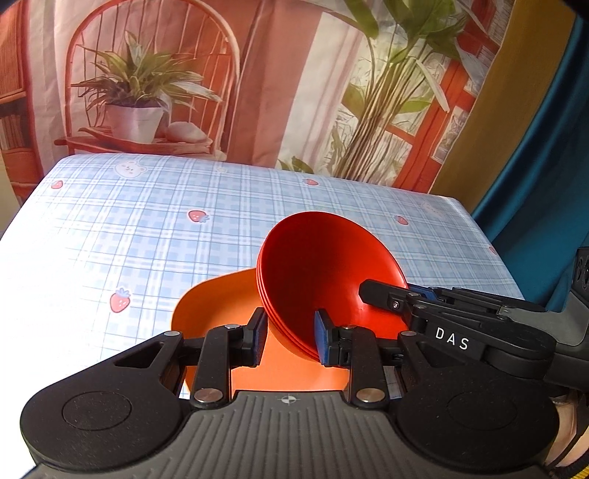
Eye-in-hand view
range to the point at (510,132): 54 centimeters
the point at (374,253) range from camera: 21 centimeters
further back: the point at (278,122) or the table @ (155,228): the point at (278,122)
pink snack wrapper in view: 0
